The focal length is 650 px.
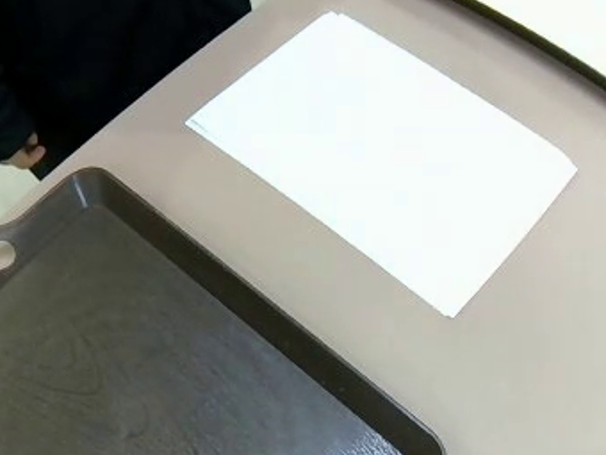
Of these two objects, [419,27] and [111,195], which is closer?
[111,195]

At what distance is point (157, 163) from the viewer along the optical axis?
57.0 centimetres

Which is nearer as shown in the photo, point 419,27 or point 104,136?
point 104,136

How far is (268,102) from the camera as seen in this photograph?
60.9 centimetres

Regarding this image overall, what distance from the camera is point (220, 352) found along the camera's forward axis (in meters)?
0.472

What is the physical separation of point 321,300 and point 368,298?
37 mm

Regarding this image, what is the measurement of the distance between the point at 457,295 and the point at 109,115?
1.553 ft

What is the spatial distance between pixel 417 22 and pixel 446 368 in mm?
386

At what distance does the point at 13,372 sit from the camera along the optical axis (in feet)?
1.503

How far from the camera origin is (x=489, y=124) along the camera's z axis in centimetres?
60.3

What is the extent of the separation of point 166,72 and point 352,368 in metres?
0.471

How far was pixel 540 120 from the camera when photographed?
60.9cm

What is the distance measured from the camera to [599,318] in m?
0.500

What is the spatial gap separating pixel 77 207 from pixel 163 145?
0.100 meters

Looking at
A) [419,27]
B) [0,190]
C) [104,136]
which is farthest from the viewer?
[0,190]

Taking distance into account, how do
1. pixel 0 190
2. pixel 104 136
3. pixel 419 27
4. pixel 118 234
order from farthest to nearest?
pixel 0 190
pixel 419 27
pixel 104 136
pixel 118 234

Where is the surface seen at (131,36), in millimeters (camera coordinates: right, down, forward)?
(-187, -218, 688)

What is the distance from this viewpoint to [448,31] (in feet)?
2.198

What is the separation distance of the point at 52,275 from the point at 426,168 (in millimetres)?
337

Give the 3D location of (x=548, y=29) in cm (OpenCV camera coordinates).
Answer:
(28.3, -23.0, 68.3)

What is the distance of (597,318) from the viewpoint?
0.500m

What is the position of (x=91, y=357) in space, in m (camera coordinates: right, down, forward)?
(-0.161, 0.098, 0.467)

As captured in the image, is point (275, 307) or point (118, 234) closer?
point (275, 307)
